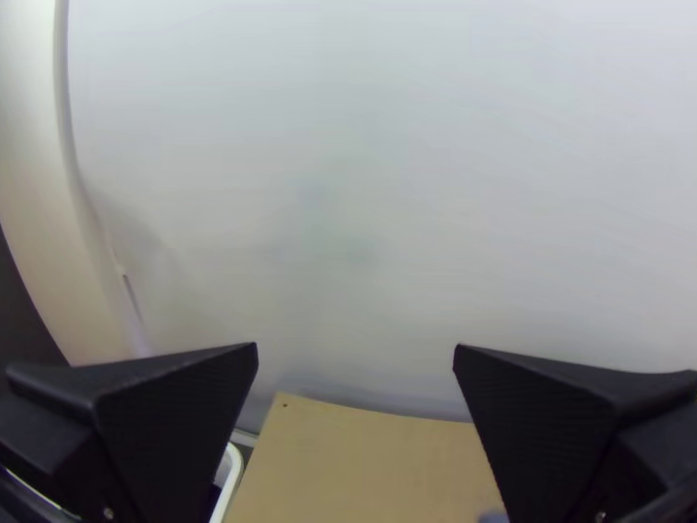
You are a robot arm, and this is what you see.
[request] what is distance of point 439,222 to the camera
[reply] 44.2 cm
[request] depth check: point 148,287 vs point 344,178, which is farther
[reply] point 148,287
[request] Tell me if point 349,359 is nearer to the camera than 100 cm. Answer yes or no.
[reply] yes
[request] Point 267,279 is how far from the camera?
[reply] 54.0 cm
